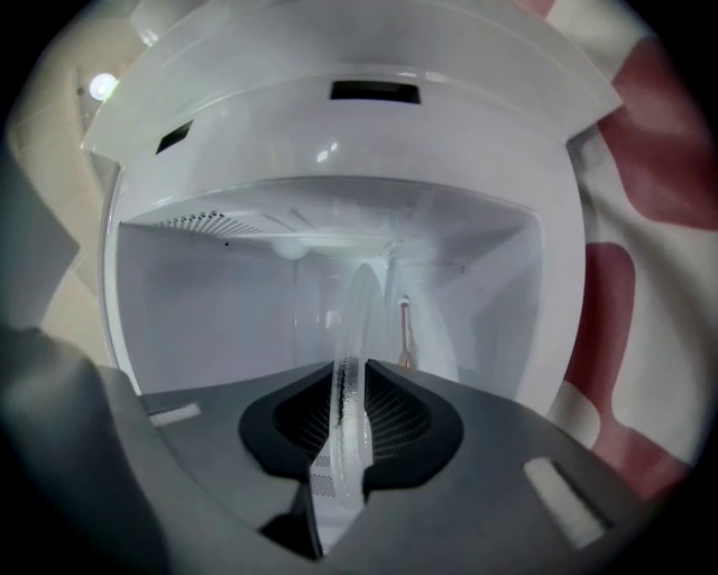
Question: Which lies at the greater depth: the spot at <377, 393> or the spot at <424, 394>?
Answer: Probably the spot at <377, 393>.

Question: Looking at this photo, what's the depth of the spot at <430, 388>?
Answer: 7.1cm.

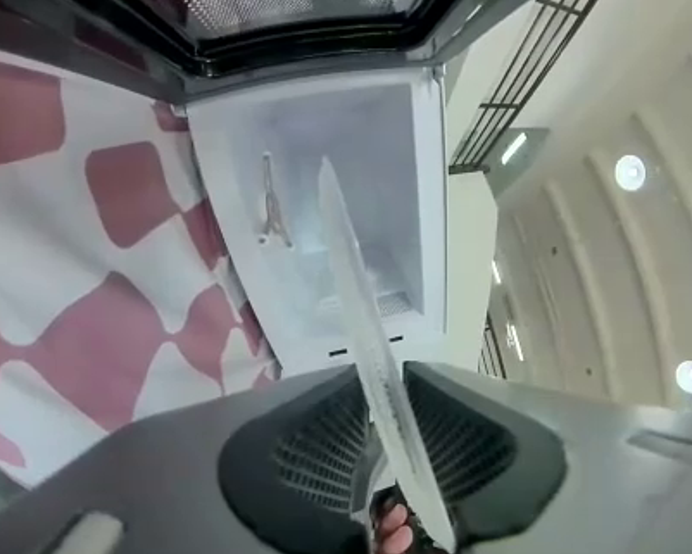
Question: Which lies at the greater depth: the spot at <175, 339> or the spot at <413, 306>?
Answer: Probably the spot at <413, 306>.

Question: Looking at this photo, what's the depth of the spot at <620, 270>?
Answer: 272.3cm.

